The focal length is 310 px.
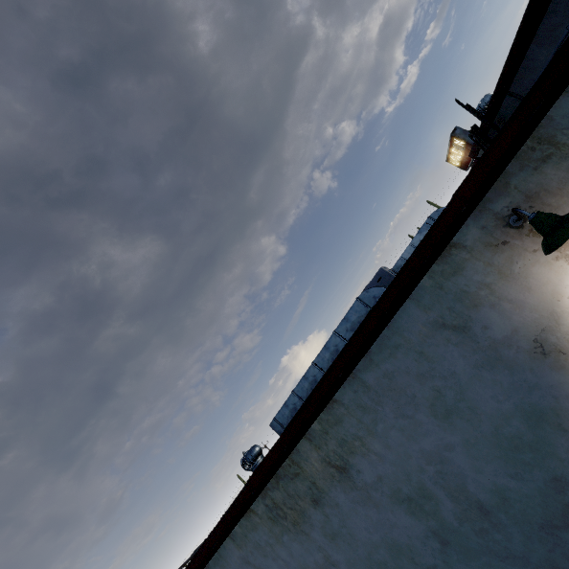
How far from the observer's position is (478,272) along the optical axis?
11.0 ft

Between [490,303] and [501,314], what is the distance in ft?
0.51

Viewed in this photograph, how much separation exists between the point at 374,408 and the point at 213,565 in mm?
4348

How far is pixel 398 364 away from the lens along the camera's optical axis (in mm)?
3823

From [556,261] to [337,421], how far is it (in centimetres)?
314

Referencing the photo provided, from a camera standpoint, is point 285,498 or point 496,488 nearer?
point 496,488

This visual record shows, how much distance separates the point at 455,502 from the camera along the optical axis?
3689 mm

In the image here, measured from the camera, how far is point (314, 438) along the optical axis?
4418 mm

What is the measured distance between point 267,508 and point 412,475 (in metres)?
2.38

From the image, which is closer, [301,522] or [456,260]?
[456,260]

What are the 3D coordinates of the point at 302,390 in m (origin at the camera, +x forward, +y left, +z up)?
(7.87, -0.47, -2.68)

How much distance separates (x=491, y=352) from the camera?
338 centimetres

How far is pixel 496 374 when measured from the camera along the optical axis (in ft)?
11.1

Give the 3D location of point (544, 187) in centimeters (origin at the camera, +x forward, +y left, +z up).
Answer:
(304, -263, 99)

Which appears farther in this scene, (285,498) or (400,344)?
(285,498)

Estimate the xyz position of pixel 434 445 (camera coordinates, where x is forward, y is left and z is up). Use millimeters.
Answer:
(3731, -1819, -1941)

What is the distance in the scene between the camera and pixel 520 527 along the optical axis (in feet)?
11.2

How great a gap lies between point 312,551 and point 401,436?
2.38m

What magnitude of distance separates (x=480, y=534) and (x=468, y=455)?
0.94 m

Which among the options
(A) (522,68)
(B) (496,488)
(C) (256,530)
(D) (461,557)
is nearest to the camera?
(B) (496,488)

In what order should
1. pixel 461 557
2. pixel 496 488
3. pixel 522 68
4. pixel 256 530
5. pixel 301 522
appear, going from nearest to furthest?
pixel 496 488
pixel 461 557
pixel 301 522
pixel 256 530
pixel 522 68

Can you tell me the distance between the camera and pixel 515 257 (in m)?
3.20

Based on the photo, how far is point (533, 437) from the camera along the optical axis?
10.8 feet
